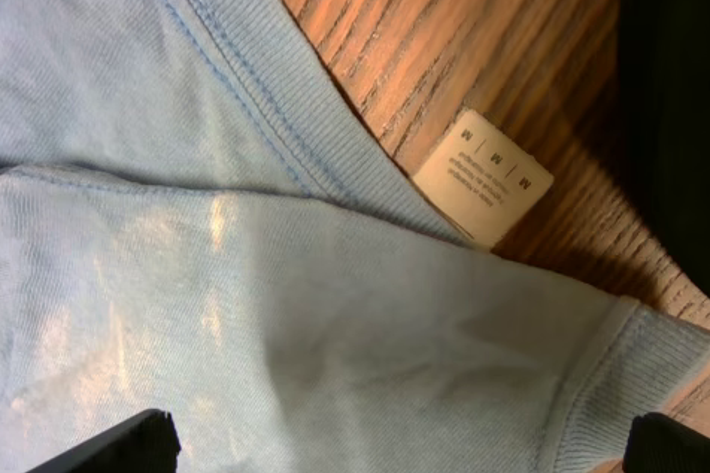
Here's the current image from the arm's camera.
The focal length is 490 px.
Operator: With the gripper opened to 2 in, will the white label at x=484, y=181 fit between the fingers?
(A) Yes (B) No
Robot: (A)
